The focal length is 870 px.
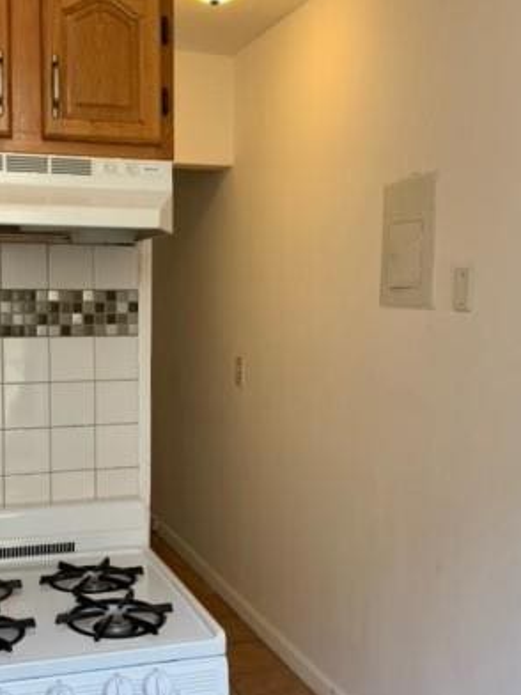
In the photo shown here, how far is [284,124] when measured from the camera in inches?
144

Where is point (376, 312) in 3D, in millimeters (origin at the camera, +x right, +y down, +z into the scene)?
(384, -114, 2947)

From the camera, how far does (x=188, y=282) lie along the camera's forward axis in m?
4.84

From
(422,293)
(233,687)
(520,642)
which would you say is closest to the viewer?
(520,642)

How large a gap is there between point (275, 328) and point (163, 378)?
5.61ft

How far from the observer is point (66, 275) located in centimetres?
220

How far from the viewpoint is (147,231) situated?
1920 millimetres

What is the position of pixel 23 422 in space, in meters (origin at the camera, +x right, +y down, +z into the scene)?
(-0.60, 0.19, 2.18)

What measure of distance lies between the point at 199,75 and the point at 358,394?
1.92m

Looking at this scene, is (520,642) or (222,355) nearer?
(520,642)

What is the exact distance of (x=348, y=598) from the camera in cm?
314

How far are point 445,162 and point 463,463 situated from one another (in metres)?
0.86

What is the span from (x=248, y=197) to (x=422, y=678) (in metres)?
2.24

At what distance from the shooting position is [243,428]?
162 inches

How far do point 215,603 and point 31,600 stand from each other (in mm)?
2575

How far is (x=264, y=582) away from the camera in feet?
12.8

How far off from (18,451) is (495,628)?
1.33m

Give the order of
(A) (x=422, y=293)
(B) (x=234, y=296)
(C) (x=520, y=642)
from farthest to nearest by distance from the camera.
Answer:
(B) (x=234, y=296) > (A) (x=422, y=293) > (C) (x=520, y=642)

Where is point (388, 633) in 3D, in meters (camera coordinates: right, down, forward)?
(0.42, 0.93, 2.86)

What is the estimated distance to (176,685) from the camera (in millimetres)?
1600

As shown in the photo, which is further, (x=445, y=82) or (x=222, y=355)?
(x=222, y=355)

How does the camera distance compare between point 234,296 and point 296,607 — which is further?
point 234,296

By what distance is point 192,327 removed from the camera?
188 inches
